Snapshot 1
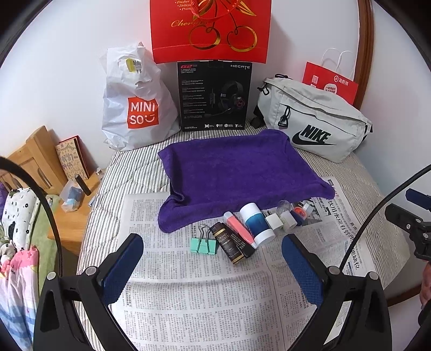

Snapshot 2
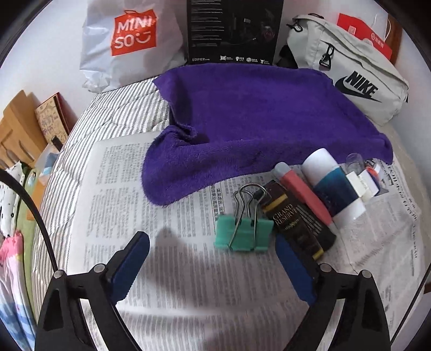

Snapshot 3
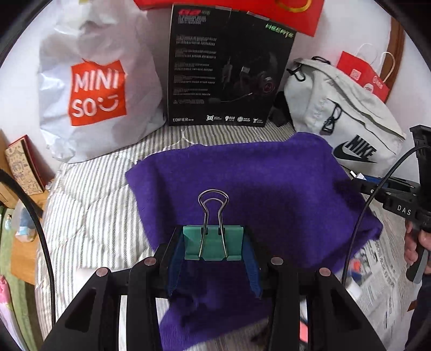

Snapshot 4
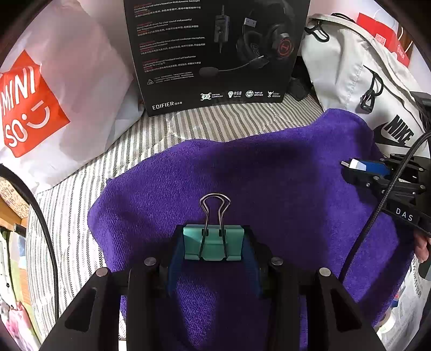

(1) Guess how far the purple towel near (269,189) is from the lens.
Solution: 144 mm.
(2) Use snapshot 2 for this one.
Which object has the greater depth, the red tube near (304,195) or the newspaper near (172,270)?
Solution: The red tube.
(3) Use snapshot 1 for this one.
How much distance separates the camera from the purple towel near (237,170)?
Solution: 394 mm.
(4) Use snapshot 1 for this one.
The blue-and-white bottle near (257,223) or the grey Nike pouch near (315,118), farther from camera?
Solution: The grey Nike pouch.
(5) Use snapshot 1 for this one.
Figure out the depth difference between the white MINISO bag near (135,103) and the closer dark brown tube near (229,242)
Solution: 84 mm.
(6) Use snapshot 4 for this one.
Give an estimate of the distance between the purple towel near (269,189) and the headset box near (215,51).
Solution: 162 mm.
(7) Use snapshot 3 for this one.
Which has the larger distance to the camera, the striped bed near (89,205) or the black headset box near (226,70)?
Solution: The black headset box.
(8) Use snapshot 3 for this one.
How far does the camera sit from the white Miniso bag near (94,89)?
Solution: 132 mm.
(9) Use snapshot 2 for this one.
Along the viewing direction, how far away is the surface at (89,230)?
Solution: 124 mm.
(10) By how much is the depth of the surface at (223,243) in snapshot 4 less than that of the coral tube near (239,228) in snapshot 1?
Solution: 180 mm.
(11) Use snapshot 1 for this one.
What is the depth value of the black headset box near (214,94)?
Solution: 431 mm.
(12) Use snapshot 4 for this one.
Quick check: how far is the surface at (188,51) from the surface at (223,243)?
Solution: 190 mm.
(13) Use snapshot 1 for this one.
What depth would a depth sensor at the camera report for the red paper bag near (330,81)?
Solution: 378 mm.
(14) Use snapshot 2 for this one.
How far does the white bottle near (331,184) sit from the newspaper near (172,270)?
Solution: 151 mm.
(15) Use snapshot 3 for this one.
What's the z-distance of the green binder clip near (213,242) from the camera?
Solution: 108 mm.
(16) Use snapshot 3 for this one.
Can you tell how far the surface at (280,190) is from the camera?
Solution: 233 mm.
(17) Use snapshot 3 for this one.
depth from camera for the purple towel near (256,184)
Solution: 234 mm.
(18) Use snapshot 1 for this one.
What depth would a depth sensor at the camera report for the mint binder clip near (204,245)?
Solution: 270 mm.
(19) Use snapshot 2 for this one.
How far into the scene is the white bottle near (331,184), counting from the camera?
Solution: 120 mm.
